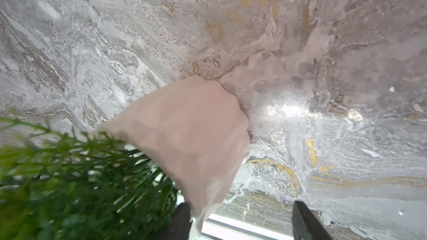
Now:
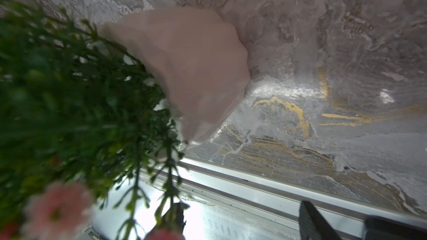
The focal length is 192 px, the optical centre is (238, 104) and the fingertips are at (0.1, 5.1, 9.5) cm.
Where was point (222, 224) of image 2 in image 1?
out of view
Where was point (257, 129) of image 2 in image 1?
[250, 184]
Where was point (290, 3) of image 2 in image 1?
[283, 85]
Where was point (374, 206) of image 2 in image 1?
out of view
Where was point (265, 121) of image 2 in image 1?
[258, 178]
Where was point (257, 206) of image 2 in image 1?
out of view
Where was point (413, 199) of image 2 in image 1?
out of view
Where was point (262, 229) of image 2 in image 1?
out of view
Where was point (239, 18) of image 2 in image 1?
[235, 89]
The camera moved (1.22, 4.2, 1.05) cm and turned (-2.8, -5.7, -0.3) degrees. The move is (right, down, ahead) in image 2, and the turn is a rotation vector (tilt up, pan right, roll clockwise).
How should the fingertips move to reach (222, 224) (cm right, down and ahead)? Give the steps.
In image 1: out of view, so can't triangulate
Estimated depth ≈ 27.5 cm
Right of the camera ≈ -2.3 cm
Down from the camera ≈ 16.1 cm
From the fingertips = (right, down, depth) − fingertips = (-2.3, 16.1, 27.5) − (0.1, 5.1, 9.5) = (-2.4, 11.0, 18.0) cm
If I closed now, would that point be between the fingertips? no
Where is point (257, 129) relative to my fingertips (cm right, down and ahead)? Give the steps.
In image 1: (250, 184)
Lens distortion: small, but non-square pixels can throw off triangulation
Estimated depth ≈ 18.0 cm
Right of the camera ≈ 1.7 cm
Down from the camera ≈ 2.2 cm
From the fingertips = (right, down, depth) − fingertips = (1.7, 2.2, 18.0) − (0.1, 5.1, 9.5) = (1.6, -2.9, 8.5) cm
If I closed now, would that point be between the fingertips? no
